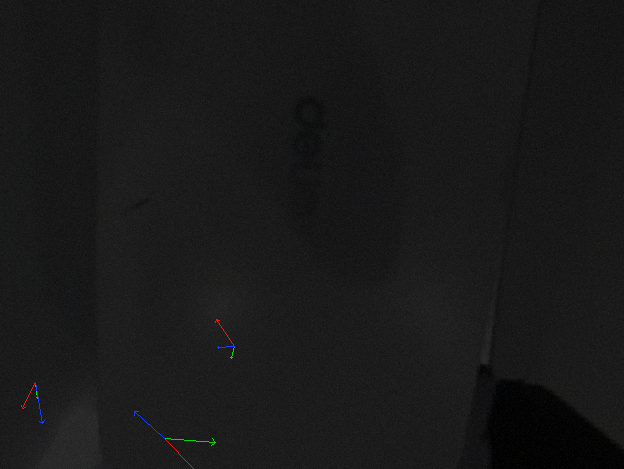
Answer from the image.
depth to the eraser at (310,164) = 6 inches
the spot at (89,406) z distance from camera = 8 inches
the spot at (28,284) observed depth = 8 inches
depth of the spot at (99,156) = 6 inches
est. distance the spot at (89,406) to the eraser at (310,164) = 3 inches
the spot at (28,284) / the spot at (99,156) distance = 2 inches
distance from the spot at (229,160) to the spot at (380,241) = 1 inch
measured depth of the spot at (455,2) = 6 inches
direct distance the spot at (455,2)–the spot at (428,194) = 1 inch
